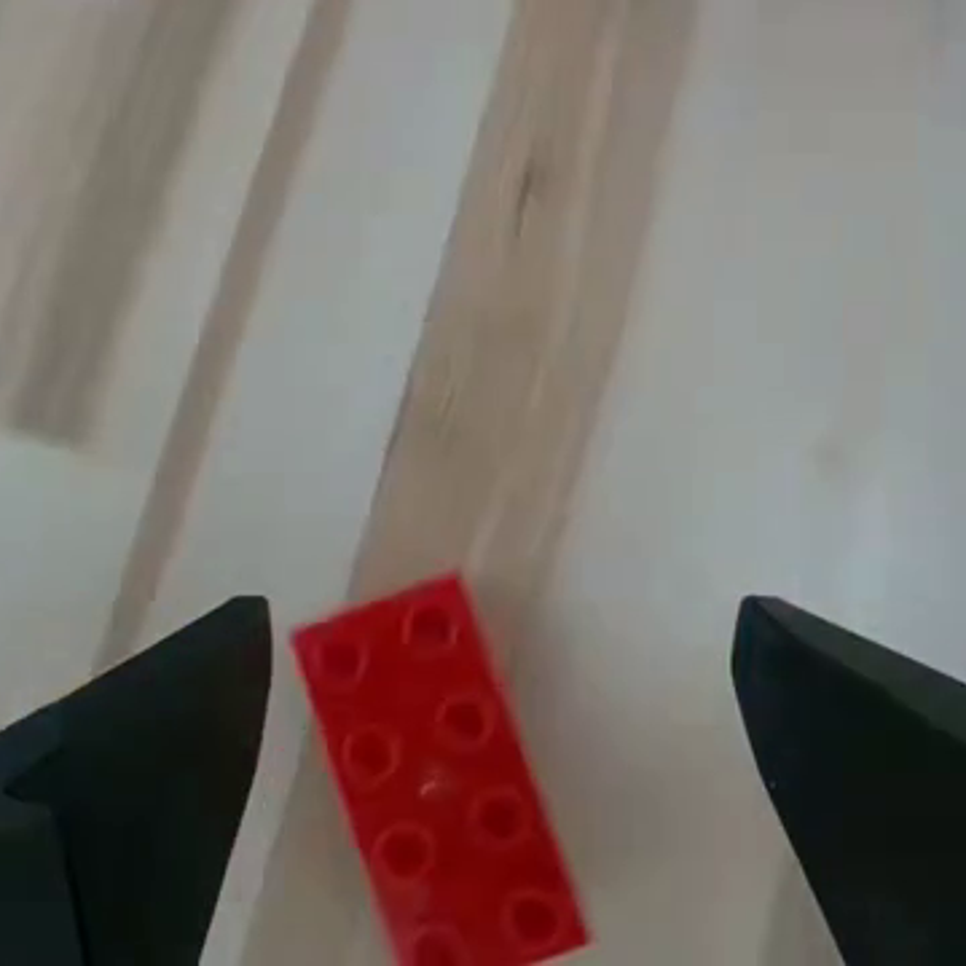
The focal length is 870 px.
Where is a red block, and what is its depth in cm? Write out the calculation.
Location: (436, 774)
Endpoints: (347, 820), (524, 757)
Size in pixels = sqrt((524 - 347)^2 + (820 - 757)^2) = 188 px
True size ≈ 3.0 cm
Depth = focal length * true size / size in pixels = 870 * 3.0 / 188 = 13.9 cm
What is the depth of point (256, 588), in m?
0.169
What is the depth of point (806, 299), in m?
0.171
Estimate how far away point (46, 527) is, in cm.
17.4
